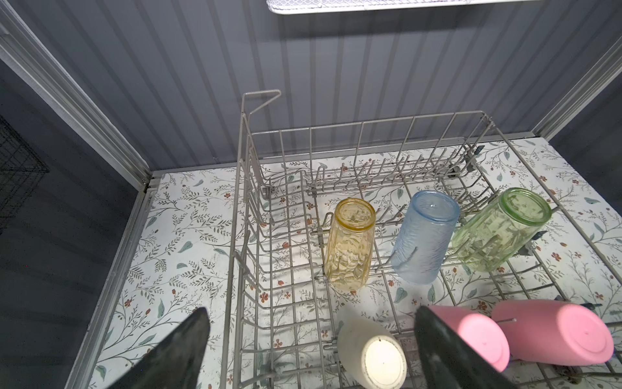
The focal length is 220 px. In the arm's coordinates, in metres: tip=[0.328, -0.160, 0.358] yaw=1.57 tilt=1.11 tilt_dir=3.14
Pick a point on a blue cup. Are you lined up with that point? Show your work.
Blue cup: pixel (428, 226)
Going straight down, the gripper lands at: (313, 355)
Gap right in the picture ~ 0.168 m
Gap up in the picture ~ 0.135 m
Picture right, in the arm's axes = (cos(yaw), sin(yaw)) = (cos(1.57), sin(1.57)) = (0.001, 1.000)
Picture up, in the arm's axes = (-sin(yaw), cos(yaw)) = (-1.000, 0.001)
Move = gap right * picture right + gap up * picture up = 0.168 * (0.001, 1.000) + 0.135 * (-1.000, 0.001) = (-0.135, 0.168) m
Goal = tip + move = (0.328, -0.160) + (-0.135, 0.168) = (0.193, 0.008) m
Length of the move = sqrt((-0.135)**2 + 0.168**2) = 0.216 m
Lined up (within 0.02 m)? 0.216 >= 0.02, so no
